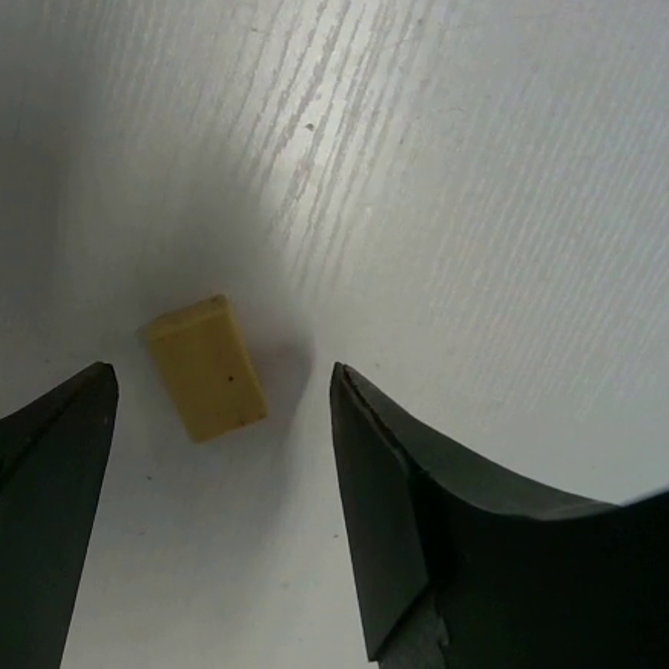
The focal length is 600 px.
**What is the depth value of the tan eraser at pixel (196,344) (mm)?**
146 mm

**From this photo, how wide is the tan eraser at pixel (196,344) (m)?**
0.022 m

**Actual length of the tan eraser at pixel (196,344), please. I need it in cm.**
3.3 cm

